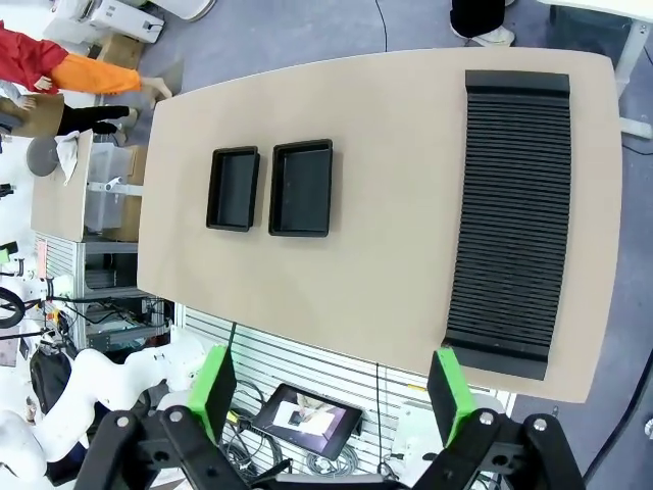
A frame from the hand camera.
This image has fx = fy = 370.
Prompt: Estimate depth: pixel (572, 132). Report lengths in centimetres.
Response: ~48 centimeters

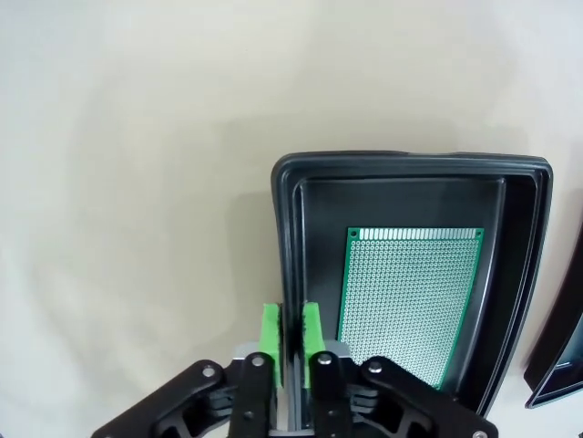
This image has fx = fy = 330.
Prompt: Estimate depth: pixel (426, 42). Report lengths in centimetres.
Response: ~13 centimeters

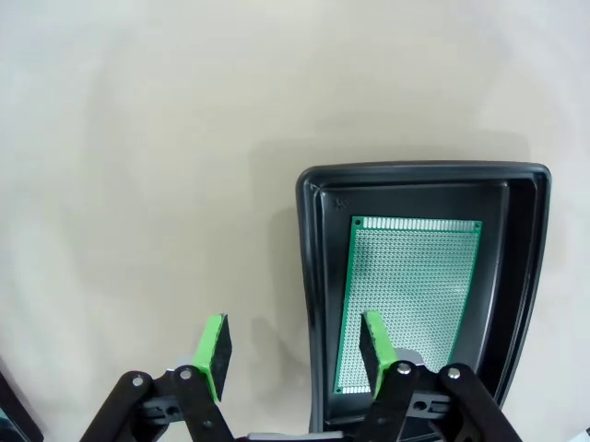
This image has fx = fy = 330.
Prompt: Estimate depth: pixel (291, 21). Report lengths in centimetres.
Response: ~15 centimeters

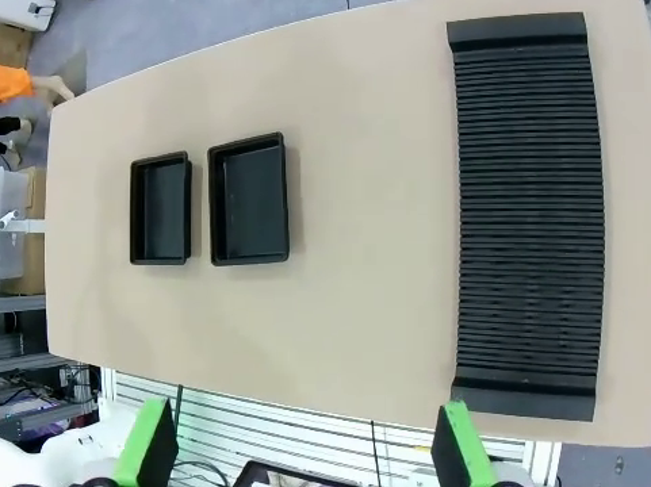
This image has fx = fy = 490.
Prompt: Estimate depth: pixel (324, 84). Report lengths in centimetres.
Response: ~69 centimeters

